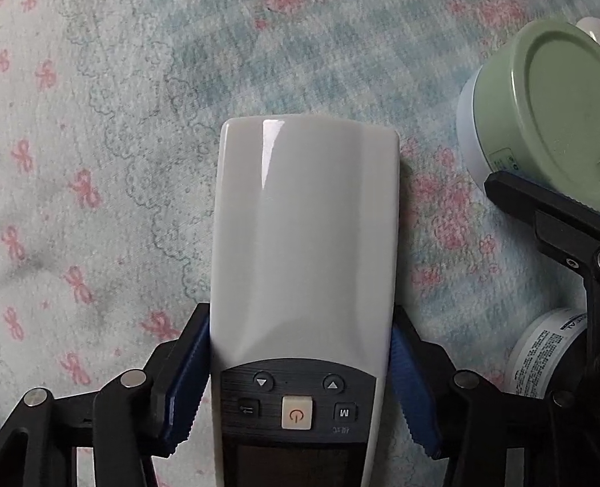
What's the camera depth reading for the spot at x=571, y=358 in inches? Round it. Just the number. 3
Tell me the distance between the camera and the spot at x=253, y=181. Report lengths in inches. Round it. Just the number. 4
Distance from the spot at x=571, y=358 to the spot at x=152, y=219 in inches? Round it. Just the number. 6
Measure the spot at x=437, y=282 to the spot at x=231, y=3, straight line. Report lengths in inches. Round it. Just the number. 5
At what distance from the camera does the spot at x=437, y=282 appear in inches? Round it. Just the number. 5
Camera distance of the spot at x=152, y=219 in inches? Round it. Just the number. 5
